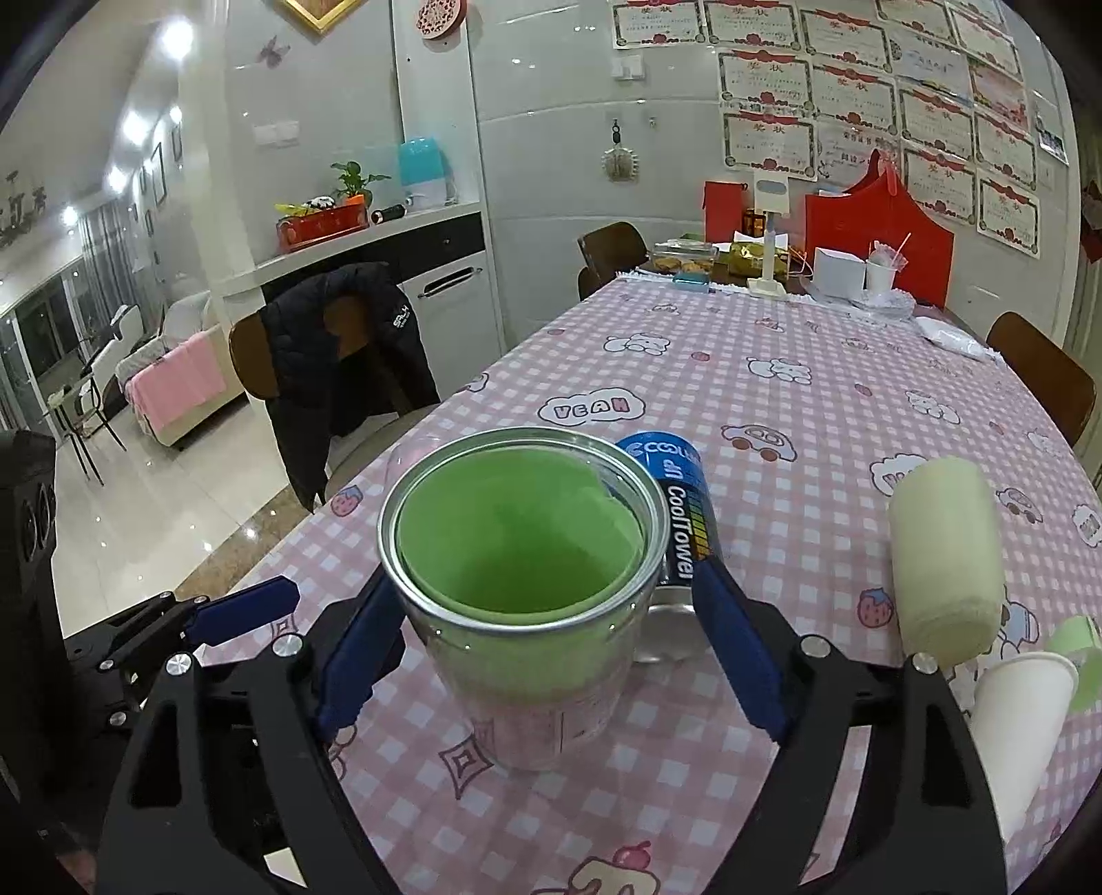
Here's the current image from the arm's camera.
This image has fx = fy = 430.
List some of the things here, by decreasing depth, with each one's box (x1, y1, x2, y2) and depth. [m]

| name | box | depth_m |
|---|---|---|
| blue plastic container | [399, 137, 444, 187] | 1.188 |
| red planter | [277, 204, 368, 253] | 0.907 |
| red gift bag | [703, 181, 745, 243] | 0.900 |
| brown wooden chair | [228, 296, 413, 416] | 0.871 |
| brown wooden chair | [578, 222, 647, 286] | 0.868 |
| brown wooden chair | [577, 266, 602, 301] | 0.839 |
| black jacket | [259, 263, 439, 511] | 0.829 |
| white paper cup | [865, 261, 896, 295] | 0.616 |
| white desk lamp | [747, 170, 789, 298] | 0.570 |
| blue and silver can | [617, 432, 722, 662] | 0.161 |

